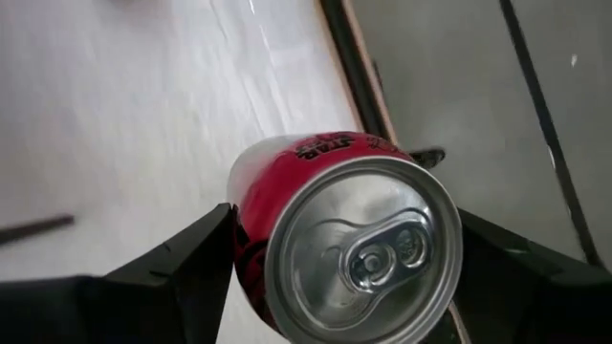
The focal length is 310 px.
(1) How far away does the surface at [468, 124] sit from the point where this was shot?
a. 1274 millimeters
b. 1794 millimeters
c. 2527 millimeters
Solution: a
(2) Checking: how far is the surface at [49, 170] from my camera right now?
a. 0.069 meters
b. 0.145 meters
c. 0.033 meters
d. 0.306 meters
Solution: d
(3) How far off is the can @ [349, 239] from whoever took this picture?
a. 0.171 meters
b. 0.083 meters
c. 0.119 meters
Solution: b
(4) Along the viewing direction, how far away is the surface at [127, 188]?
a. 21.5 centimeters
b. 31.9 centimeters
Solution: b
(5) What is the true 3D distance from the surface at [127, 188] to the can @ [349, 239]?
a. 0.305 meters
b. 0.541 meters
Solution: a
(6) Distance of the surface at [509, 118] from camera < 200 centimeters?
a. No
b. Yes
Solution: b
